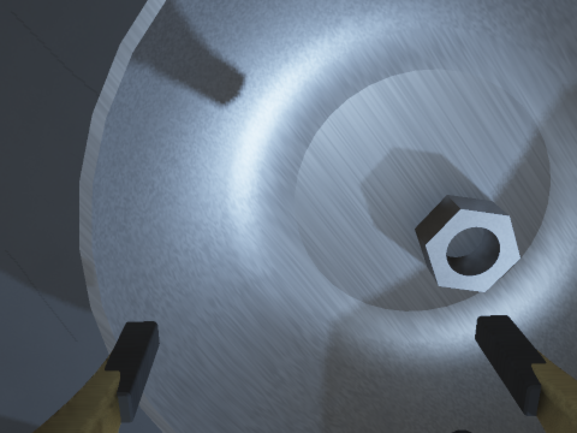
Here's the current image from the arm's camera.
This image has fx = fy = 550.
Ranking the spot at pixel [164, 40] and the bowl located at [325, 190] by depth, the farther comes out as the bowl located at [325, 190].
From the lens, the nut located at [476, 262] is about 17.6 centimeters away.
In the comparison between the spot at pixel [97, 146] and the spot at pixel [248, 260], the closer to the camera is the spot at pixel [97, 146].
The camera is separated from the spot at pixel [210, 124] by 15.0 centimeters.
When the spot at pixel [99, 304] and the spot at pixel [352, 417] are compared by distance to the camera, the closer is the spot at pixel [99, 304].
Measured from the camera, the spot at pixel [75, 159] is 17.1 centimeters away.
